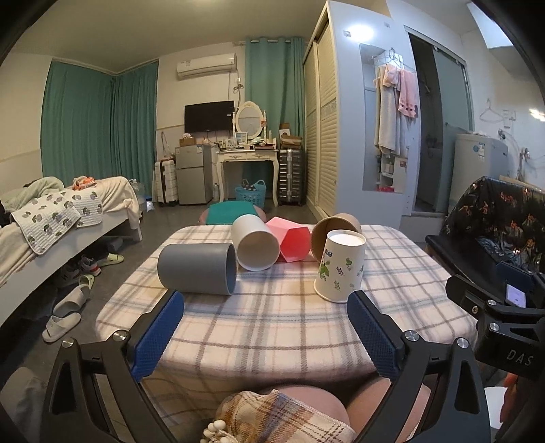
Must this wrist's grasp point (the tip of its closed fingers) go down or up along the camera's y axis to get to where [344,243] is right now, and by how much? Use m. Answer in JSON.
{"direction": "up", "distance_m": 0.023}

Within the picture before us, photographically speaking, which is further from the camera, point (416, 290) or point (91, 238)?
point (91, 238)

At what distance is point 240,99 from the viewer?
2.470 meters

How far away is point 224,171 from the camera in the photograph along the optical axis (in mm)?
2702

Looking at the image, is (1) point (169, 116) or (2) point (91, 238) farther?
(1) point (169, 116)

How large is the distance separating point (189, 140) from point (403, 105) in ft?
8.016

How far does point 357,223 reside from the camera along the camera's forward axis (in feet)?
1.160

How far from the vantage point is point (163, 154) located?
281.2 centimetres

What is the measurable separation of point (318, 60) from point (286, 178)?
1.461 m

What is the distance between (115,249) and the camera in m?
1.437

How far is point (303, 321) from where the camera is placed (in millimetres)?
230

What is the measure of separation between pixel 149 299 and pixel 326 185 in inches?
66.54

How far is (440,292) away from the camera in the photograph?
0.783ft

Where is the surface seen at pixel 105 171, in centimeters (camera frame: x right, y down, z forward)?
(-267.0, -103.7, 266.0)

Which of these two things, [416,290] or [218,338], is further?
[416,290]

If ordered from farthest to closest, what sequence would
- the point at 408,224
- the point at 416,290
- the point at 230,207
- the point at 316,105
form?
1. the point at 316,105
2. the point at 408,224
3. the point at 230,207
4. the point at 416,290

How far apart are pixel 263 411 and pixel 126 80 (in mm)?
4202

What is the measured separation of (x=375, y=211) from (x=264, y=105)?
2.081 metres

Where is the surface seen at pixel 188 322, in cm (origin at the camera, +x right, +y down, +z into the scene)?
(-9.3, 10.8, 22.7)

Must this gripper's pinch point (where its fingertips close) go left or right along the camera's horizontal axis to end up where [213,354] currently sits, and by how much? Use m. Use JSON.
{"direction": "left", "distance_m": 0.052}

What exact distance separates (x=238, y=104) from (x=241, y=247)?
284.8 centimetres

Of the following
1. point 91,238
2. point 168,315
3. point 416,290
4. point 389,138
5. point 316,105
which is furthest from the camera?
point 316,105

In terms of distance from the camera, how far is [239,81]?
237.1 centimetres

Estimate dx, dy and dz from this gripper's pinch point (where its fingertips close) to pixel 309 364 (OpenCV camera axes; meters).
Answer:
(0.044, 0.093, 0.042)

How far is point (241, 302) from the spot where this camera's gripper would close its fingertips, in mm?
149

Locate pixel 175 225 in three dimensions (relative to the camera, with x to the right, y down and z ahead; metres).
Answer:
(-0.913, -0.085, 2.018)

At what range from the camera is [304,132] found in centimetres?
259.4
